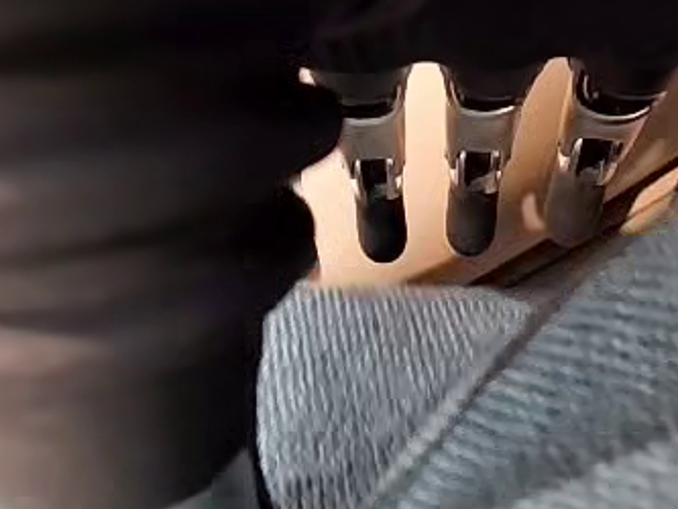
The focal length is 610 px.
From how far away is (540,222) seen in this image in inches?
7.93

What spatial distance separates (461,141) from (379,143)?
0.023 m

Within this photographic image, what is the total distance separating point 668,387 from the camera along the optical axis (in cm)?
7.7

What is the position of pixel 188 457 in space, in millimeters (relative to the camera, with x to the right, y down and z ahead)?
(-16, 23, 70)

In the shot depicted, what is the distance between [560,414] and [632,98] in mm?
69

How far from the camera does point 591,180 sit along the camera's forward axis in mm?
151

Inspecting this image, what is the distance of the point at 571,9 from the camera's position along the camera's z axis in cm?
7.7

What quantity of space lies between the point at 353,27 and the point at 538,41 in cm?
3.1

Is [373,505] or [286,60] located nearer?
[286,60]

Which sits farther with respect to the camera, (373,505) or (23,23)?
(373,505)

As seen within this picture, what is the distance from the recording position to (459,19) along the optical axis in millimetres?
77

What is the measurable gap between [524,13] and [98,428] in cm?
6.8

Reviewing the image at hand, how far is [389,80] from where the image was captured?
0.411 ft

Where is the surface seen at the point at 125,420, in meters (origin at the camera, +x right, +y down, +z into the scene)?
(-0.021, 0.017, 0.063)

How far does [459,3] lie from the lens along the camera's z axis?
0.074 m

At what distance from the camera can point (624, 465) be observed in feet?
0.230

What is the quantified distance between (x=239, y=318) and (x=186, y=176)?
0.017 m

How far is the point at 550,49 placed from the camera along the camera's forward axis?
0.282 ft

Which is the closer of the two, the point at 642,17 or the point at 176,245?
the point at 176,245

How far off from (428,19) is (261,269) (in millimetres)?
38

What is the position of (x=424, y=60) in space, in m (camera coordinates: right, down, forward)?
(0.012, -0.028, 0.089)

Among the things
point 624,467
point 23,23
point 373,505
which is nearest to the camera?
point 23,23

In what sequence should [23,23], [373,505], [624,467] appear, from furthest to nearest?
[373,505] → [624,467] → [23,23]
